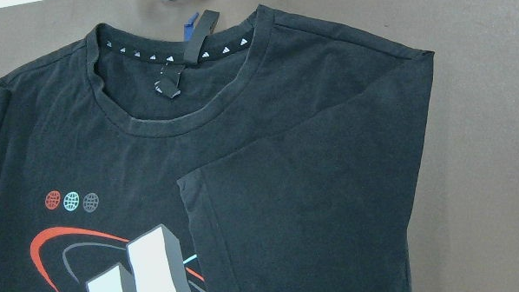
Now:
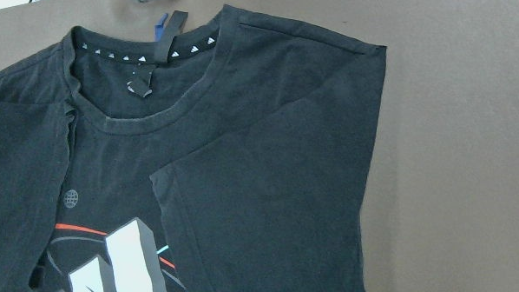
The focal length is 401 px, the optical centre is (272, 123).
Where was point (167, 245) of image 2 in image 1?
[196, 254]
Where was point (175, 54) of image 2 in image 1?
[206, 54]
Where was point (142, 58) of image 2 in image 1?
[170, 58]
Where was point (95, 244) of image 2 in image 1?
[115, 251]
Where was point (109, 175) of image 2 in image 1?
[133, 179]
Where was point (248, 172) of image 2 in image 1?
[284, 179]
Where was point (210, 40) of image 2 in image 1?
[243, 41]
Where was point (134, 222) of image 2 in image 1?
[159, 229]
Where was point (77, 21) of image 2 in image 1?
[101, 18]
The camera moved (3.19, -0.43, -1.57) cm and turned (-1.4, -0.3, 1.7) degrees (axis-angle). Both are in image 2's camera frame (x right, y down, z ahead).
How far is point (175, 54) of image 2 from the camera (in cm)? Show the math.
In image 1: (206, 54)
Lens distortion: small
Without the rotation = (206, 54) rotated by (1.4, 0.3, -1.7) degrees = (206, 46)
Disparity in x = 206 - 175 = 31 px
Pixels from centre = 206 - 272 = -66 px
Depth = (focal length * move right - pixels from centre * move ahead) / disparity = (401 * 3.19 - (-66) * (-1.57)) / 31 = (1279.19 - 103.62) / 31 = 1175.57 / 31 = 37.9 cm
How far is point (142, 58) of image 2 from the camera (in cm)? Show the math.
In image 1: (170, 58)
Lens distortion: small
Without the rotation = (170, 58) rotated by (1.4, 0.3, -1.7) degrees = (170, 51)
Disparity in x = 170 - 142 = 28 px
Pixels from centre = 170 - 272 = -102 px
Depth = (focal length * move right - pixels from centre * move ahead) / disparity = (401 * 3.19 - (-102) * (-1.57)) / 28 = (1279.19 - 160.14) / 28 = 1119.05 / 28 = 40.0 cm
